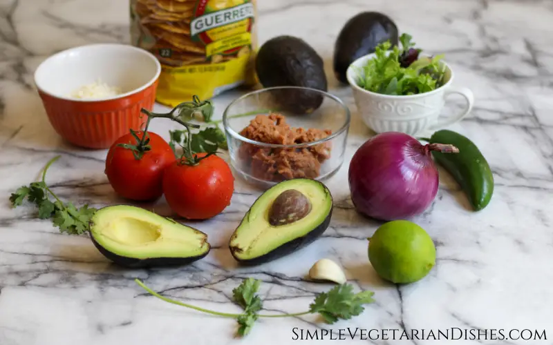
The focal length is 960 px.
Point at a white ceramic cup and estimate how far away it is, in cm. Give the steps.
Position in the image: (406, 106)
Edges: (354, 99), (469, 112)
Apparent size = sqrt((469 - 354)^2 + (112 - 99)^2) = 116 px
Physical size ≈ 11.5 cm
Depth = focal length * physical size / apparent size = 960 * 11.5 / 116 = 95.2 cm
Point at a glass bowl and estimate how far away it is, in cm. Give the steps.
Position in the image: (286, 134)
Edges: (227, 139), (348, 129)
Apparent size = sqrt((348 - 227)^2 + (139 - 129)^2) = 121 px
Physical size ≈ 11.6 cm
Depth = focal length * physical size / apparent size = 960 * 11.6 / 121 = 92.0 cm
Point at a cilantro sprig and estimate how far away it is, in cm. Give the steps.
Position in the image: (253, 303)
Edges: (135, 280), (373, 301)
Apparent size = sqrt((373 - 135)^2 + (301 - 280)^2) = 239 px
Physical size ≈ 18.6 cm
Depth = focal length * physical size / apparent size = 960 * 18.6 / 239 = 74.7 cm
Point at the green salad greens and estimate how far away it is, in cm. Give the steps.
Position in the image: (401, 70)
Edges: (357, 70), (446, 70)
Apparent size = 446 - 357 = 89 px
Physical size ≈ 8.9 cm
Depth = focal length * physical size / apparent size = 960 * 8.9 / 89 = 96.0 cm
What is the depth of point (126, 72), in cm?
100.2
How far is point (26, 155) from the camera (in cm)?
95.0
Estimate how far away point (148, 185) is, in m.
0.853
